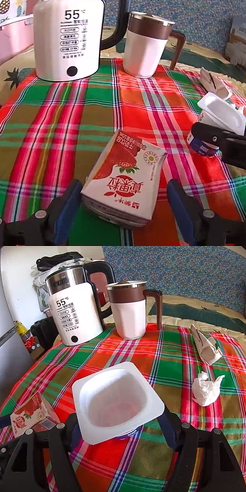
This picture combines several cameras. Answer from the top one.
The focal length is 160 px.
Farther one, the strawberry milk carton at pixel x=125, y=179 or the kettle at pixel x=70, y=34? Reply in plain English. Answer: the kettle
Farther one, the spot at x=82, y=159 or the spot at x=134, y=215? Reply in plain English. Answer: the spot at x=82, y=159
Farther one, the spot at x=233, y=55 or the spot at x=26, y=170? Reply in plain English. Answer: the spot at x=233, y=55
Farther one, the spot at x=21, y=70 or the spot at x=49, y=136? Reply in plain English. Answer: the spot at x=21, y=70
